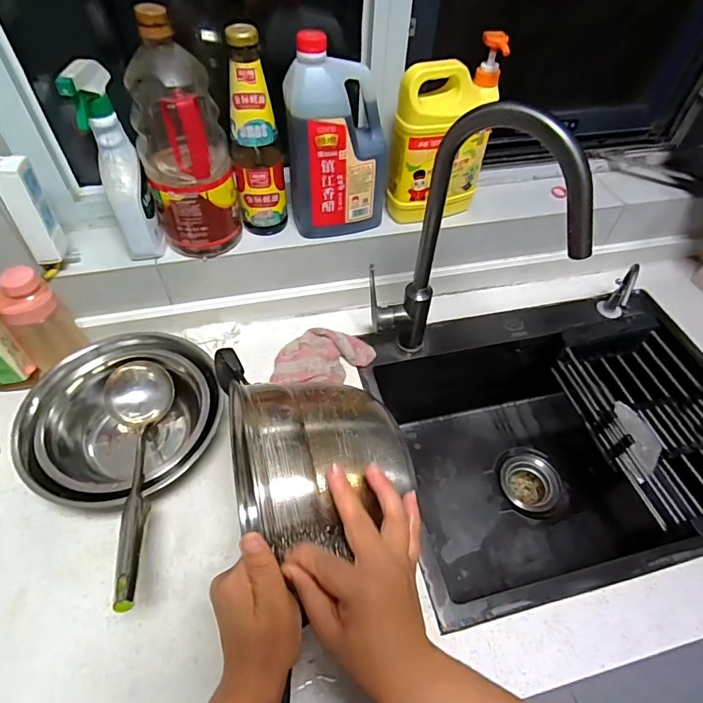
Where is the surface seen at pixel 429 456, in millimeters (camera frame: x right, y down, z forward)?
(147, 197, 856)

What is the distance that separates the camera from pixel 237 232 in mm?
690

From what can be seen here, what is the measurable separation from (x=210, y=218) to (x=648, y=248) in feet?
2.57

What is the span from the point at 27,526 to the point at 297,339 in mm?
421

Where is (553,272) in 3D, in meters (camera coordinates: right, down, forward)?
(0.387, -0.151, 0.875)

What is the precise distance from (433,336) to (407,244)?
16.2 centimetres

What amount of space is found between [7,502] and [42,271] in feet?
0.98

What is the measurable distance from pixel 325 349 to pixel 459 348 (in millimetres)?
242

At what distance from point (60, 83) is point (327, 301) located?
0.46 meters

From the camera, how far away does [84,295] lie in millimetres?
721

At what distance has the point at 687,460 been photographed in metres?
0.73

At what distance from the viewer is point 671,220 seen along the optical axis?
2.704ft

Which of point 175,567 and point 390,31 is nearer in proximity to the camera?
point 175,567

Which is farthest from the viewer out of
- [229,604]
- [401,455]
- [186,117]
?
[186,117]

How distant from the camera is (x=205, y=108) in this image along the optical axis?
56.5cm

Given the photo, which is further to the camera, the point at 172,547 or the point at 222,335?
the point at 222,335

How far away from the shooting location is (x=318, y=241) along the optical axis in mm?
715

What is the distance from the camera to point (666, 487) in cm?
69.9

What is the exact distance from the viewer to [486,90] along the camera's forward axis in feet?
2.08

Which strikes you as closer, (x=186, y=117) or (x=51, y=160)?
(x=186, y=117)

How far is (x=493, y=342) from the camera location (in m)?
0.79

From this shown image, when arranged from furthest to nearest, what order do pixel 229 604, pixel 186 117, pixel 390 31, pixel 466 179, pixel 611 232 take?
pixel 611 232
pixel 466 179
pixel 390 31
pixel 186 117
pixel 229 604

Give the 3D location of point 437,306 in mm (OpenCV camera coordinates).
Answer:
(150, -79, 797)
